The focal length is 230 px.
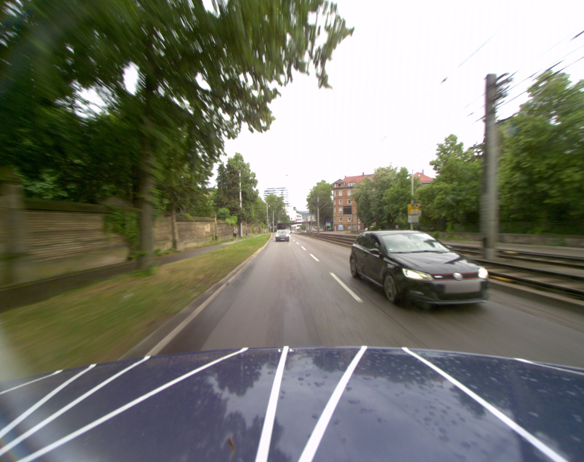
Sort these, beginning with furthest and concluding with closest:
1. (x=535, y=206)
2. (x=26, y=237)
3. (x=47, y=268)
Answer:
(x=535, y=206) > (x=47, y=268) > (x=26, y=237)

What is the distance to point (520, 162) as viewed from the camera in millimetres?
18295

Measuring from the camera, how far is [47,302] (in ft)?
17.0

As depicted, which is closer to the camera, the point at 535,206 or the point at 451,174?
the point at 535,206

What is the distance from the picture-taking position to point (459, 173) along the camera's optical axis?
2777 cm

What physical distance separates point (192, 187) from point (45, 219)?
730 cm

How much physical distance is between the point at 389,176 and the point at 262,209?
3920cm

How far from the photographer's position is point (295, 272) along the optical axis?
9.08 metres

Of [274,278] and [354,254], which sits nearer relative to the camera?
[354,254]

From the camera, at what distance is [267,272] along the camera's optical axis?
8843mm

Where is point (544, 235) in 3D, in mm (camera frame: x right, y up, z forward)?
(20160, -362, 19004)

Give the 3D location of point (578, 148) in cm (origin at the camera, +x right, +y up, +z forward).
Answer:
(2002, 573, 1668)

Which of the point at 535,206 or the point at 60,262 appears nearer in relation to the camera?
the point at 60,262

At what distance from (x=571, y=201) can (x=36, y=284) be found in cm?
2960

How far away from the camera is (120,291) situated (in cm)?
557

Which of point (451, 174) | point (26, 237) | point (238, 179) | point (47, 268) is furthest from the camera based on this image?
point (238, 179)

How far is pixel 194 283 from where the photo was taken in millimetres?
6426

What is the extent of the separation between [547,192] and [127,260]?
91.6 ft

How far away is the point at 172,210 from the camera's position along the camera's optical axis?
14581mm

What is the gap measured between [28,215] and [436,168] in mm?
36941

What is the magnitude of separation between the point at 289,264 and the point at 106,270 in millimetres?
7344

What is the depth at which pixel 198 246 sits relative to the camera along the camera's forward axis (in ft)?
61.3

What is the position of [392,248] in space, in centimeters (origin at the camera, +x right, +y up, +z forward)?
(293, -51, 688)
